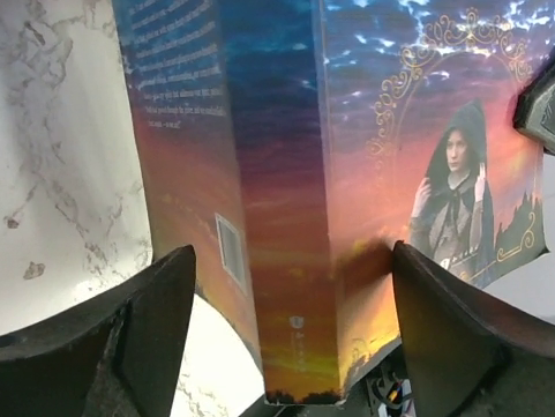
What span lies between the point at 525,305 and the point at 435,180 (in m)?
0.790

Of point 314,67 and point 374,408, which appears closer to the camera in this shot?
point 314,67

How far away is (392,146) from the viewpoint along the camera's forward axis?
12.8 cm

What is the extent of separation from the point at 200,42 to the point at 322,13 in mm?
32

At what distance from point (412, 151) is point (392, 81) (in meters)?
0.023

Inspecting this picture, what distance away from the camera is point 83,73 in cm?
25.8

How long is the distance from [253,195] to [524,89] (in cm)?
12.4

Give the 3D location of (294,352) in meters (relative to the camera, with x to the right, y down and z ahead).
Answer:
(0.005, 0.040, 0.128)

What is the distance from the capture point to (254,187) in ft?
0.368

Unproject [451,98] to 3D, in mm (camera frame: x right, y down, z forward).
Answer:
(56, -35, 142)

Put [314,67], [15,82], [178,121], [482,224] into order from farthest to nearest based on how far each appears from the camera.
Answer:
[15,82]
[482,224]
[178,121]
[314,67]

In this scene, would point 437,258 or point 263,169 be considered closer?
point 263,169

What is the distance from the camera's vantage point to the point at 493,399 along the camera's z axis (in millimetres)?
70

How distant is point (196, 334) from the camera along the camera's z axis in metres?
0.309

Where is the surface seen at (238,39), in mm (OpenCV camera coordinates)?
(-9, -38, 101)

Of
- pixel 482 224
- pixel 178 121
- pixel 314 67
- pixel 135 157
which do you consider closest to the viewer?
pixel 314 67

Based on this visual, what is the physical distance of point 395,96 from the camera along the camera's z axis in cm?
12.5

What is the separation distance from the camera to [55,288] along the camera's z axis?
22.8 centimetres

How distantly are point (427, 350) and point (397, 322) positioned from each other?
45mm

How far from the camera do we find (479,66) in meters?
0.146

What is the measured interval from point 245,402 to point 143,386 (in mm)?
266

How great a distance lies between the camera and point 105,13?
0.277 metres

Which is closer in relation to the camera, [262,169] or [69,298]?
[262,169]
